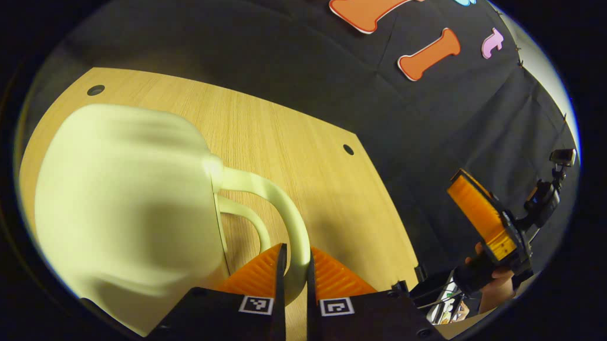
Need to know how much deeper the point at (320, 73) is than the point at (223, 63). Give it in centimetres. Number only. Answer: 10.4
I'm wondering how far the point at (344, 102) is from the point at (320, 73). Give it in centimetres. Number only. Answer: 16.4
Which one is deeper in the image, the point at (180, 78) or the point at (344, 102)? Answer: point at (344, 102)
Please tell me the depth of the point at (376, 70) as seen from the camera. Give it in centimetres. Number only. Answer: 51.4
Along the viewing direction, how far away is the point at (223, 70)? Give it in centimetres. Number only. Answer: 45.3
